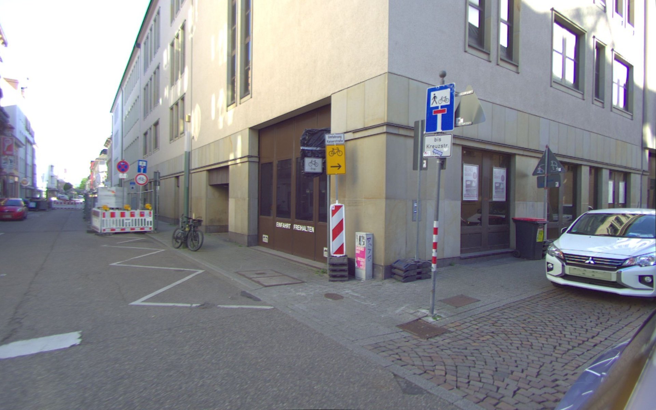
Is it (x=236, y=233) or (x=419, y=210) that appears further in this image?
(x=236, y=233)

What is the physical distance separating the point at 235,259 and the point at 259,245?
108 inches

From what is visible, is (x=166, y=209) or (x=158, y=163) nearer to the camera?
(x=166, y=209)

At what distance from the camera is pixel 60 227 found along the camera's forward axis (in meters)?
19.6

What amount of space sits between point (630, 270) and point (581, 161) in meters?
7.97

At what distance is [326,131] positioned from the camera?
29.5ft

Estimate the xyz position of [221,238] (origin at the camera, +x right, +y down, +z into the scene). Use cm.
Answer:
(-424, 149, 1407)

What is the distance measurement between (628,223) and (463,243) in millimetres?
3771

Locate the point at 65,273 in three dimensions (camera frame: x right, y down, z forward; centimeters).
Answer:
(-545, 147, 718)

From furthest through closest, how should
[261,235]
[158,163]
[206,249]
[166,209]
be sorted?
[158,163], [166,209], [261,235], [206,249]

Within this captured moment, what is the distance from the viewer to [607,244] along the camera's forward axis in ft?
18.5

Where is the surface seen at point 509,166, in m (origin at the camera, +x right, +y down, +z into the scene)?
(5.22, -0.94, 9.53)

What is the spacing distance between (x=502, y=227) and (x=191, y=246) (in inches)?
354

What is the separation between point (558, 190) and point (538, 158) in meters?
1.94

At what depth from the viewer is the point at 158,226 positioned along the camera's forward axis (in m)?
20.2

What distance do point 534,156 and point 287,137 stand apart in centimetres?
730

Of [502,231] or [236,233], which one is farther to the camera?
[236,233]

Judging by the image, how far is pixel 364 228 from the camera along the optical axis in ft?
23.7

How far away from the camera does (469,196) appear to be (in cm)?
840

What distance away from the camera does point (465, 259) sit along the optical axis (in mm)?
8092

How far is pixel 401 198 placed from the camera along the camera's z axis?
22.8ft

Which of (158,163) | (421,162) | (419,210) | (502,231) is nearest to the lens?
(421,162)

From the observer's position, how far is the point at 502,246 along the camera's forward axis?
9125 mm
